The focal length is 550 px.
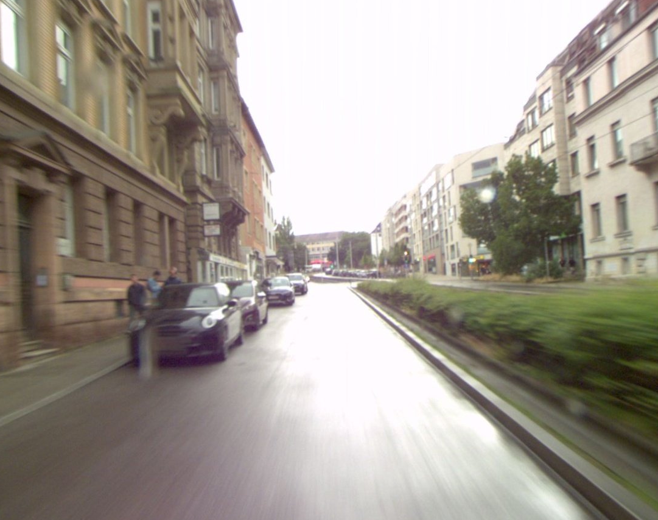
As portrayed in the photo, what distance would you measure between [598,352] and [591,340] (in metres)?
0.20

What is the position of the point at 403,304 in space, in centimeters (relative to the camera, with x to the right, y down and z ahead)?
(236, 141, 1733)

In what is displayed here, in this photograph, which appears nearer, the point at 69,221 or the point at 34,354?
the point at 34,354

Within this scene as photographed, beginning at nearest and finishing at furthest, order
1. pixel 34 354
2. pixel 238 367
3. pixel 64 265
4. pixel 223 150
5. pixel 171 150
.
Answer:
pixel 238 367
pixel 34 354
pixel 64 265
pixel 171 150
pixel 223 150

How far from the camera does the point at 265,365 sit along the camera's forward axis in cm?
1018

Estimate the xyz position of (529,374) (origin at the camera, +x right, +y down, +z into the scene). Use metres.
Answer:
(2.46, 1.41, 6.77)

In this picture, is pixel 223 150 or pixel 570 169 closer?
pixel 223 150

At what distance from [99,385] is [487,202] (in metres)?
49.0

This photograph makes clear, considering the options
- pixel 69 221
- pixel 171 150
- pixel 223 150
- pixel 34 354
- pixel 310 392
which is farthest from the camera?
pixel 223 150

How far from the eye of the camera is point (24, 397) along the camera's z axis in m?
7.91

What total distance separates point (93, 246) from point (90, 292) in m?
1.15

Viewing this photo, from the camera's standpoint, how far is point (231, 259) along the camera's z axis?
100.0 ft

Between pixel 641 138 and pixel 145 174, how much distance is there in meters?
26.2

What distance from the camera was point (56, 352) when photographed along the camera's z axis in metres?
11.0

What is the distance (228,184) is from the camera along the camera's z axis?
94.3ft

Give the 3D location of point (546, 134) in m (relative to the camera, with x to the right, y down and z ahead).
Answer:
(19.56, -11.21, 50.19)

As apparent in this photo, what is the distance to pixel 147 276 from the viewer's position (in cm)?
1710

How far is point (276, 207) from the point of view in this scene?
207ft

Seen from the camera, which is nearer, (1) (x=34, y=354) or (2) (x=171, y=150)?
(1) (x=34, y=354)

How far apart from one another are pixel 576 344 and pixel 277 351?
769cm

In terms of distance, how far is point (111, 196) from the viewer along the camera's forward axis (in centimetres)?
1520

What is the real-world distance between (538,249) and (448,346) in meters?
42.2

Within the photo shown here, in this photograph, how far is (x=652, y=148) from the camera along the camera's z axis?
95.0 feet
